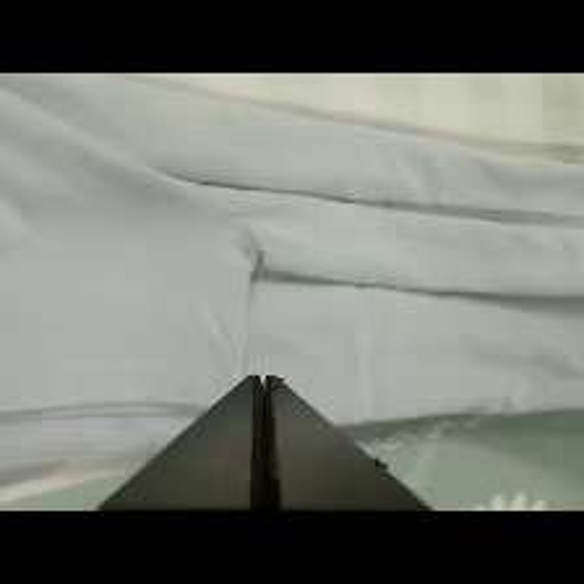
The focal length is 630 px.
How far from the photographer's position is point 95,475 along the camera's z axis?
28.8cm

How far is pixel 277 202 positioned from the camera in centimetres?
34.4

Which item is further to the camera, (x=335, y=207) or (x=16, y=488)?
(x=335, y=207)

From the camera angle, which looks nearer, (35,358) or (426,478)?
(35,358)

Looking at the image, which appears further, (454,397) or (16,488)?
(454,397)

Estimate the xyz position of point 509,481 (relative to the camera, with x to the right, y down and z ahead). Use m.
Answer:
(0.160, 0.120, 0.420)

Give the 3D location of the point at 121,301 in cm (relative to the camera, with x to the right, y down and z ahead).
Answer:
(-7.2, -0.1, 29.9)

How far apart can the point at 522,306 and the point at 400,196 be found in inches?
4.95

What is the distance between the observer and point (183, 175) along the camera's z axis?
318 mm

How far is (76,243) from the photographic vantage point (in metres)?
0.291

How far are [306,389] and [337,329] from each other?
40mm

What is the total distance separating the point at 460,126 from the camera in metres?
0.417

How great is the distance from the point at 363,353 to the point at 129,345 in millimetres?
139

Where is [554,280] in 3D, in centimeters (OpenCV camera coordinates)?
(20.4, -1.6, 45.2)

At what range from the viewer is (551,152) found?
1.510ft

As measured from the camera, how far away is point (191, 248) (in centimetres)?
31.8

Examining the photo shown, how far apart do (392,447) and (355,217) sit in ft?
0.453

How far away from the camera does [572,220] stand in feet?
1.530

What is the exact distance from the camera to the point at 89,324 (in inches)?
11.46

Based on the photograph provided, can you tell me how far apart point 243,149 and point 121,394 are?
143mm

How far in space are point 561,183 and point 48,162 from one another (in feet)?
1.193
